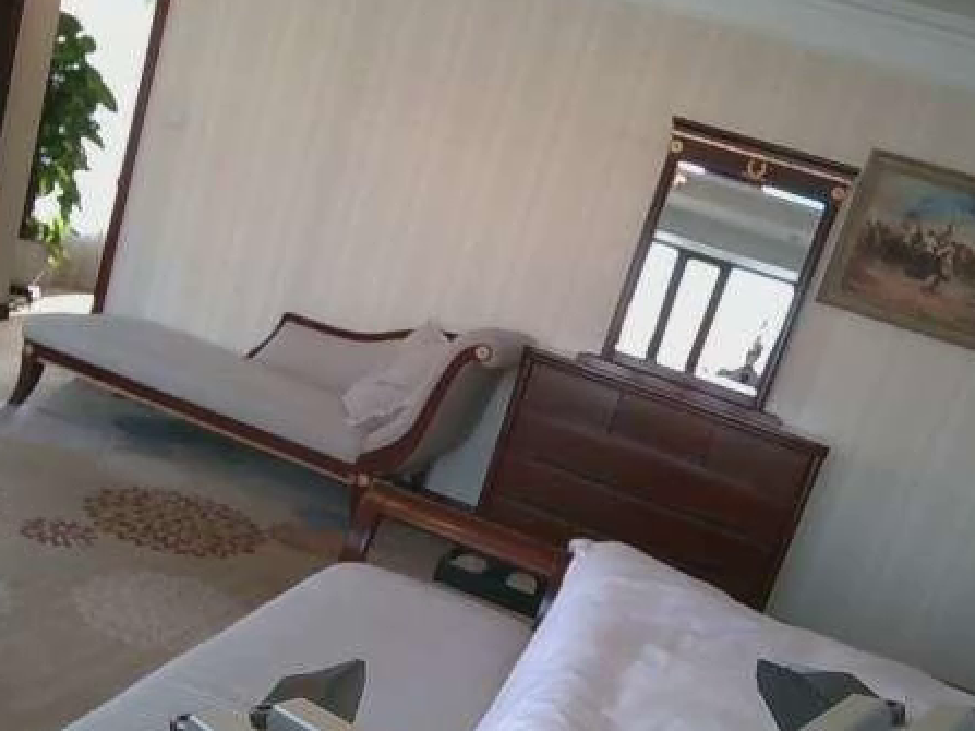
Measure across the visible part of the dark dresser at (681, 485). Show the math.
Real size ≈ 113.0 cm
Edges: (505, 427), (797, 524)
Apparent size = √((797 − 505)² + (524 − 427)²) = 308 px
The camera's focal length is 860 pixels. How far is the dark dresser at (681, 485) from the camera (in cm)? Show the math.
Depth = focal length × real size / apparent size = 860 × 113.0 / 308 = 315.5 cm
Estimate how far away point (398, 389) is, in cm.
326.8
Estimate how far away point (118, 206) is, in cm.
395.9
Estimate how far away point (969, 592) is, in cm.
346.5
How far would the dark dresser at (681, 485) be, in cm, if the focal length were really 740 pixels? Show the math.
Depth = focal length × real size / apparent size = 740 × 113.0 / 308 = 271.5 cm
